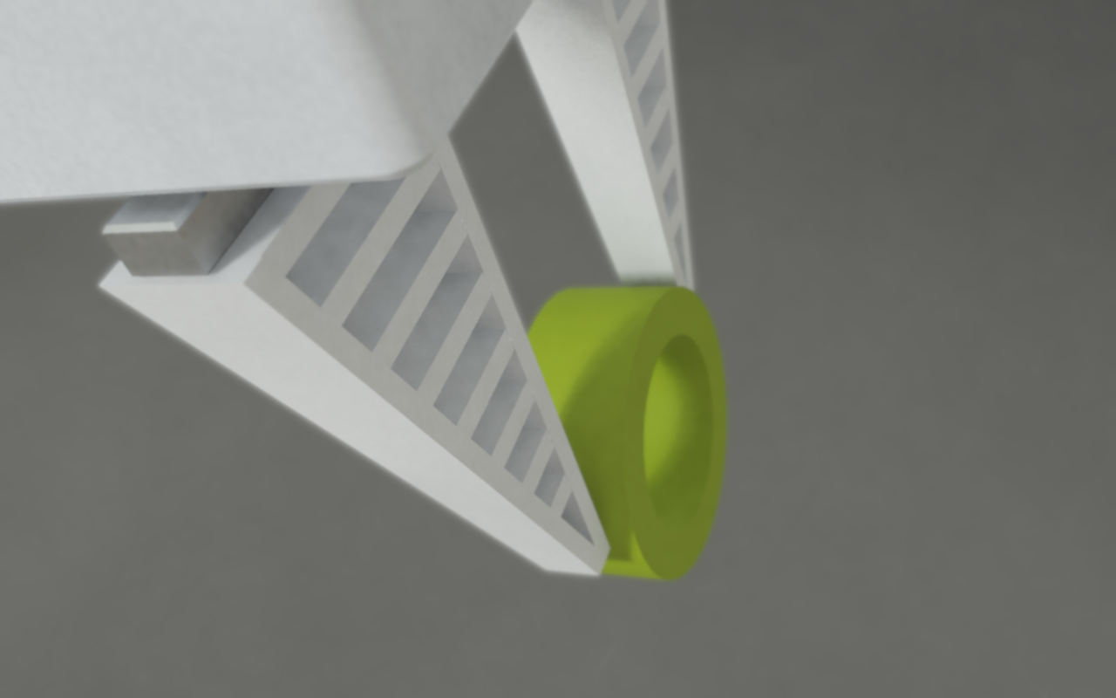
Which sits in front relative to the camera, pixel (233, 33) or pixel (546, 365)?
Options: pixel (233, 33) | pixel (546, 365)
pixel (233, 33)
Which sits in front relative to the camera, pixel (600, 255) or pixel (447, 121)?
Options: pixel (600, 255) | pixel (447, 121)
pixel (447, 121)
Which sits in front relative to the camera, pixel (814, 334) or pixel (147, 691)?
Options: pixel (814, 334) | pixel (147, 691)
pixel (147, 691)
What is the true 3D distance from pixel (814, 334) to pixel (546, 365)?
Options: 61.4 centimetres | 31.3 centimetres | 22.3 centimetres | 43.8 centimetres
31.3 centimetres
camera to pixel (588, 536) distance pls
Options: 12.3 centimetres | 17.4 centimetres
17.4 centimetres
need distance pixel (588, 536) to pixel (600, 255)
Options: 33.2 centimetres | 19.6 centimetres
33.2 centimetres
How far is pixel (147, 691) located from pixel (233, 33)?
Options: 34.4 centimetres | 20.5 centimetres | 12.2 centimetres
34.4 centimetres
